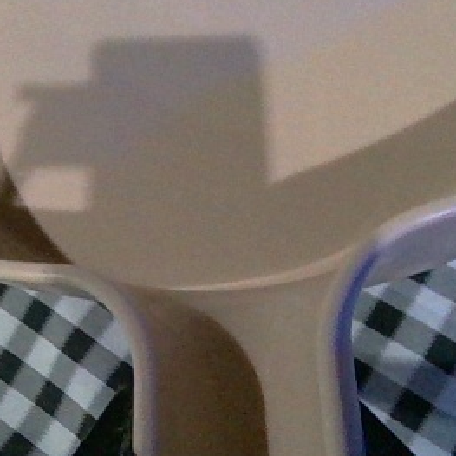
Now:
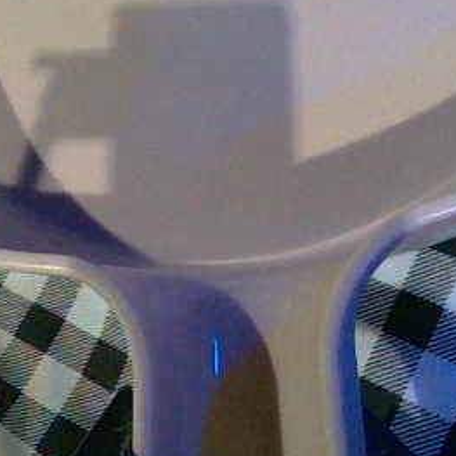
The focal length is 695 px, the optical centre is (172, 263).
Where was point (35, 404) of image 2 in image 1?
out of view
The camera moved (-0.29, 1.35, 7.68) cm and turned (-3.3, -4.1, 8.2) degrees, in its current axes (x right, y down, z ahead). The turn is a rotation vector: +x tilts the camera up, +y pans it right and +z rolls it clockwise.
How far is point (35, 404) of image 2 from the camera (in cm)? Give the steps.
In image 1: out of view, so can't triangulate
Estimated depth ≈ 16.9 cm
